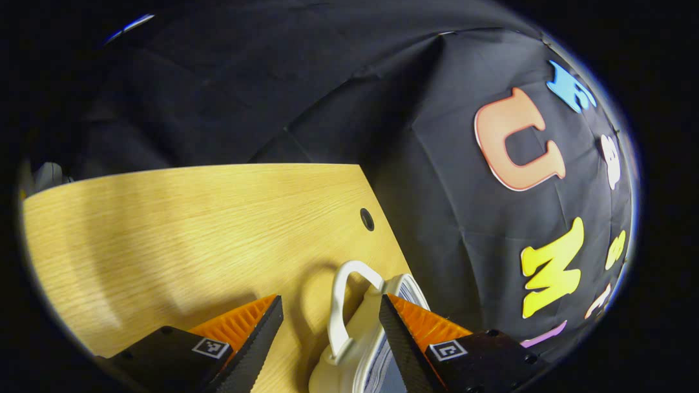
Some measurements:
how far apart the surface at <219, 255> and the surface at <429, 304>
Round it. Reply in plain English.
It's about 69 cm.

The surface at <429, 304> vs the surface at <188, 232>: is the first one nearer the camera?
no

What is the depth value of the surface at <219, 255>? Round it. Reply in plain English.
The camera is 14 cm from the surface at <219, 255>.

Looking at this photo, what's the depth of the surface at <294, 319>? Round it. Reply in plain English.
The camera is 16 cm from the surface at <294, 319>.

Let me know the depth of the surface at <334, 84>. Round it. Reply in plain English.
Around 50 cm.

